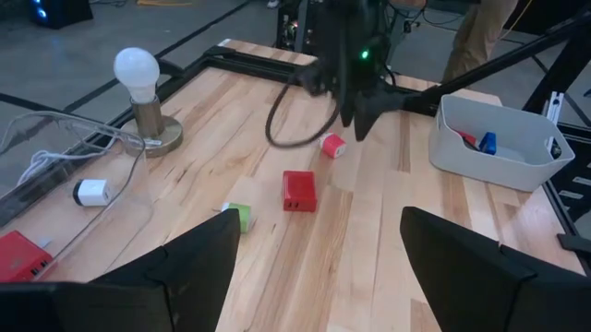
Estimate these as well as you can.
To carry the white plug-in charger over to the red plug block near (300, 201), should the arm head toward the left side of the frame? No.
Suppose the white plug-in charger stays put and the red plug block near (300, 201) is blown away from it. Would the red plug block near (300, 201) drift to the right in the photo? Yes.
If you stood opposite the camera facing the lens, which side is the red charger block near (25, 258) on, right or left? Right.
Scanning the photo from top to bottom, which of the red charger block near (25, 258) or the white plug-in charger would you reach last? The red charger block.
